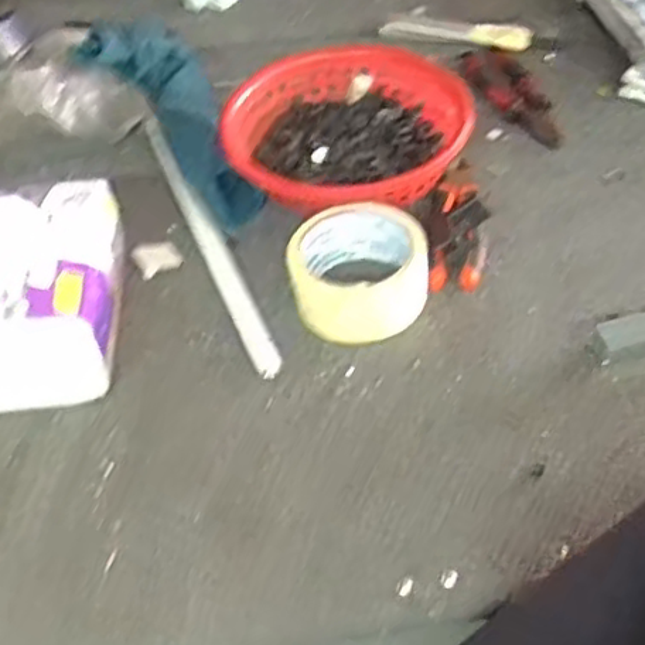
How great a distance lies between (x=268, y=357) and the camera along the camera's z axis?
1.976 feet

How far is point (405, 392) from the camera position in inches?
22.81

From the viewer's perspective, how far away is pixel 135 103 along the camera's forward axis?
822mm

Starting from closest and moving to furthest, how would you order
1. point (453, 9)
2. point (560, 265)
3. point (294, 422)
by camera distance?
1. point (294, 422)
2. point (560, 265)
3. point (453, 9)

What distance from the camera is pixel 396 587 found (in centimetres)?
48.4

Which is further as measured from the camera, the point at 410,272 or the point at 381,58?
the point at 381,58

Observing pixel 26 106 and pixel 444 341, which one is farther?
pixel 26 106

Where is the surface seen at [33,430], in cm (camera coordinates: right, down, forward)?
(-19.1, 7.3, 59.6)

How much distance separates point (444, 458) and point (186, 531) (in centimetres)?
16.6

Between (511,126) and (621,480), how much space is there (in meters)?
0.374

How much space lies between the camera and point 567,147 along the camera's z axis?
73.3 centimetres

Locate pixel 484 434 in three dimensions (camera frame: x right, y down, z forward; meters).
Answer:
(0.108, 0.074, 0.549)

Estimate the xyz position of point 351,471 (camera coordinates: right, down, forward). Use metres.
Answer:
(0.020, 0.095, 0.543)

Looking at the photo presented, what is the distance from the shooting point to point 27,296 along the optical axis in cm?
55.5

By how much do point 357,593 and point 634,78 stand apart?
55.9cm

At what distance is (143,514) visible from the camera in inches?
21.23

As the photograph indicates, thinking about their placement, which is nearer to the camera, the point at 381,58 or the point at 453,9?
the point at 381,58

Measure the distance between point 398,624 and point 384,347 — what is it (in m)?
0.201

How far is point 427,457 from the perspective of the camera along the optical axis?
0.542m

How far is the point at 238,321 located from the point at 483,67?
1.248ft

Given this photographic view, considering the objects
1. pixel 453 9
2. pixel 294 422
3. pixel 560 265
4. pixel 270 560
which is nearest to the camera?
pixel 270 560

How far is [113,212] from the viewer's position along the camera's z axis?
2.099ft

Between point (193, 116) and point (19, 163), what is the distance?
155mm
